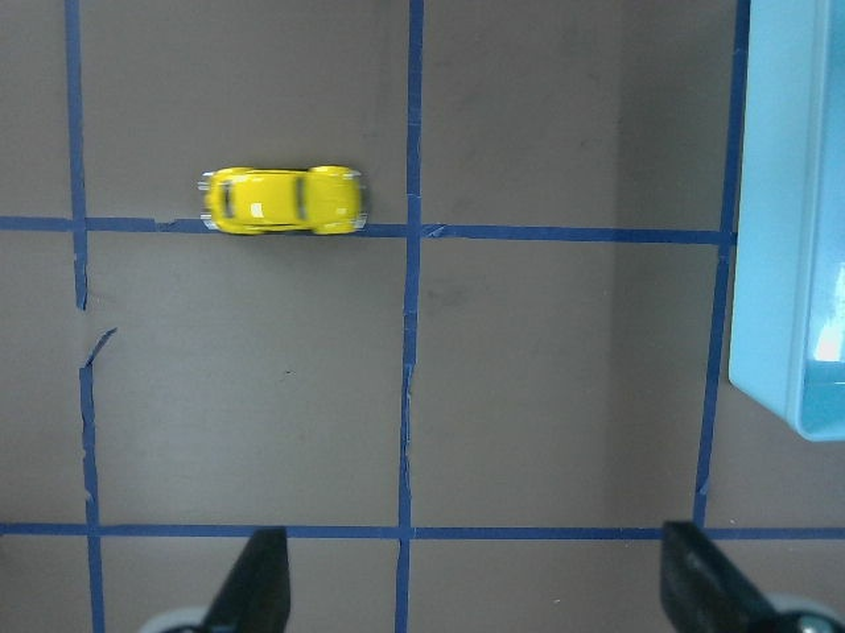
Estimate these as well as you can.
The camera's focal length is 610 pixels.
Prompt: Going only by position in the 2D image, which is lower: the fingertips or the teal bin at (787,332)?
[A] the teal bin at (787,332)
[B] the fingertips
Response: B

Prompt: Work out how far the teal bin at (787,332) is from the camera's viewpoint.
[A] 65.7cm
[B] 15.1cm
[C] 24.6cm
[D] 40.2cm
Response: D

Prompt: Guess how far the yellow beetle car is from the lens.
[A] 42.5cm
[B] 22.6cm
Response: A

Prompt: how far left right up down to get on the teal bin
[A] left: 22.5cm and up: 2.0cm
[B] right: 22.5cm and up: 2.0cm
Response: B

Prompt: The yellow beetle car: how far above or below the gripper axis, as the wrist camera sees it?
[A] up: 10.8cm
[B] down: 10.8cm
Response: A

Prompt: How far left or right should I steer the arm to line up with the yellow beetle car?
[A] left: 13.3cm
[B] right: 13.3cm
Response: A

